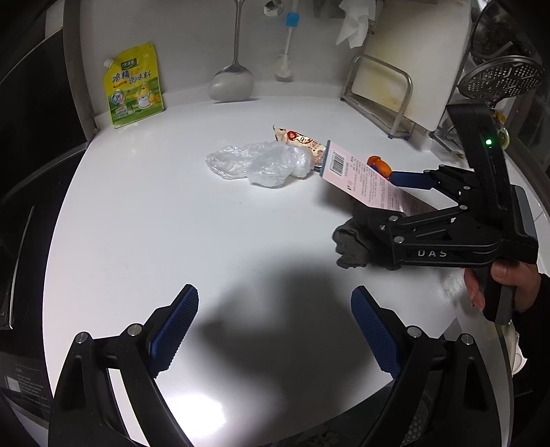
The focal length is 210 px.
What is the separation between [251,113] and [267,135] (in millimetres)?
96

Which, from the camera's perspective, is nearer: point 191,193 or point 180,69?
point 191,193

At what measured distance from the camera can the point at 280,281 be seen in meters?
0.19

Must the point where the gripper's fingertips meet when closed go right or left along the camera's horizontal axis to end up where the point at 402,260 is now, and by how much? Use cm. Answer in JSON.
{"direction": "right", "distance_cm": 8.9}

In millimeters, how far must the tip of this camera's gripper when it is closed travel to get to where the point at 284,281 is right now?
59

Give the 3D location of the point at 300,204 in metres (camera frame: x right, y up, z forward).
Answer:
(0.030, 0.030, 0.245)

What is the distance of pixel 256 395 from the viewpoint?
0.13 meters

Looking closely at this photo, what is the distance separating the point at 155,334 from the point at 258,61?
21.04 inches

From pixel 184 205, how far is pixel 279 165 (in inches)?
4.71

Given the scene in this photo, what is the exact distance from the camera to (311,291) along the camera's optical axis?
18.5 cm

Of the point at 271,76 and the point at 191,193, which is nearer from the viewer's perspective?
the point at 191,193

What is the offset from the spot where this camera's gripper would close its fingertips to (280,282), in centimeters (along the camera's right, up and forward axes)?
(0.5, -1.2, 5.6)

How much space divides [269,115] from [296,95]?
0.17 meters

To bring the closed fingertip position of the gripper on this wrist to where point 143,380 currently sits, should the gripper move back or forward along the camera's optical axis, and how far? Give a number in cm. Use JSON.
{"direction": "back", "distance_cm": 8.7}

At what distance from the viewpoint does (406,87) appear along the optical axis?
31.0 cm

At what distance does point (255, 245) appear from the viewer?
20.6cm

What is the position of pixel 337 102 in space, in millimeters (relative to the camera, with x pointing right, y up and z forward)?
(177, 363, 501)

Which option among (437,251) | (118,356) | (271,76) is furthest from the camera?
(271,76)

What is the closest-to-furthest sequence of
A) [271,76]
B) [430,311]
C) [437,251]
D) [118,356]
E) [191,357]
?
[118,356]
[437,251]
[191,357]
[430,311]
[271,76]

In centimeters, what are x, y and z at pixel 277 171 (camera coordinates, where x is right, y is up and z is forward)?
(0.2, 6.7, 23.7)

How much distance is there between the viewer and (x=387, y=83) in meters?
0.36

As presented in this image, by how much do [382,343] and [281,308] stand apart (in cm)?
11.1

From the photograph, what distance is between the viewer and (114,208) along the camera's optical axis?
0.21 meters

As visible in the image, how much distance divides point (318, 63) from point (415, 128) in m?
0.30

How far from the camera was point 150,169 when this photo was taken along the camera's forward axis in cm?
25.5

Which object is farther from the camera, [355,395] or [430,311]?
[430,311]

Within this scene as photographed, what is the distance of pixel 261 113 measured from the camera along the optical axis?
1.264ft
